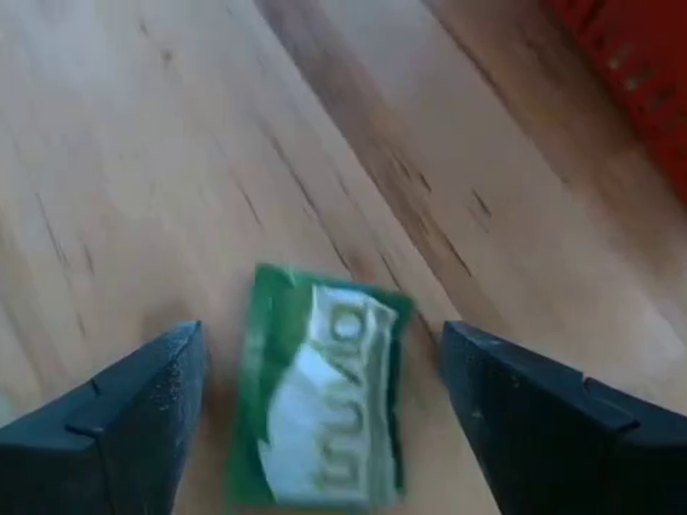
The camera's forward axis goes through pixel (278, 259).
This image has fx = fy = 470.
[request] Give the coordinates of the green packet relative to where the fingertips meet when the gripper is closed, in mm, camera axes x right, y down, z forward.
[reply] (-4, 21, -12)
